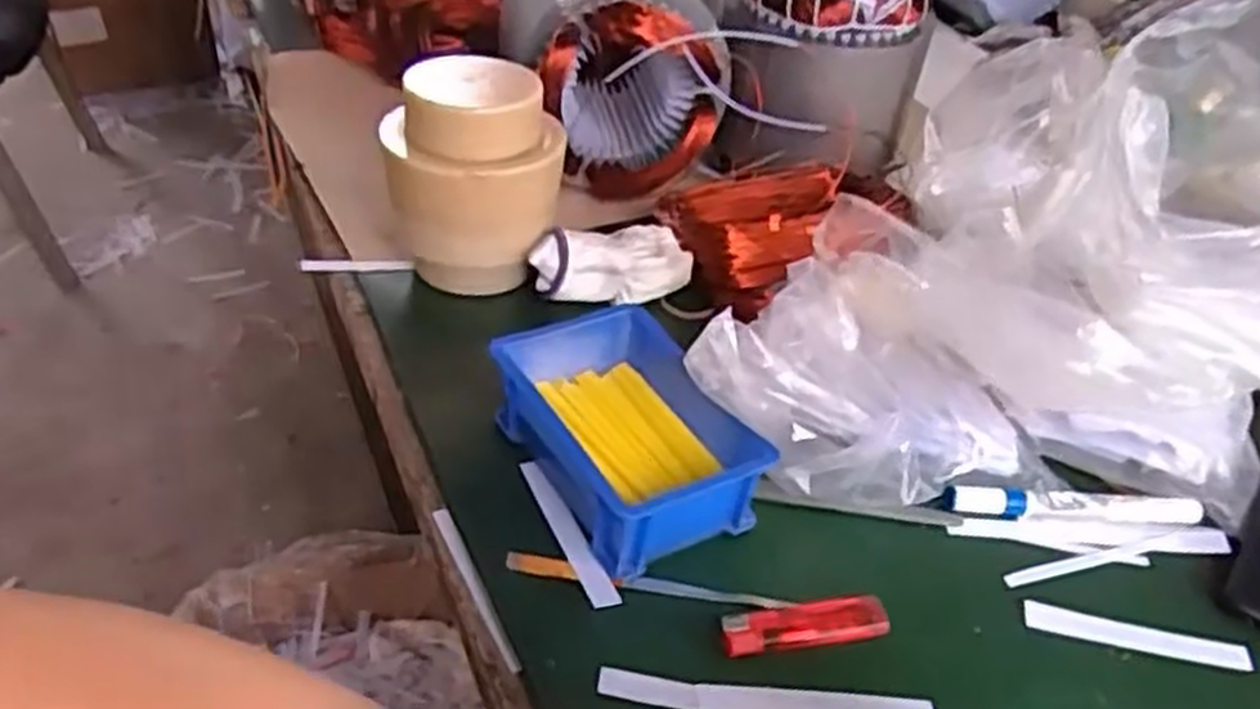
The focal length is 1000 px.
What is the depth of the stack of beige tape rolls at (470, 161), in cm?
64.8
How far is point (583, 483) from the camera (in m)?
0.517
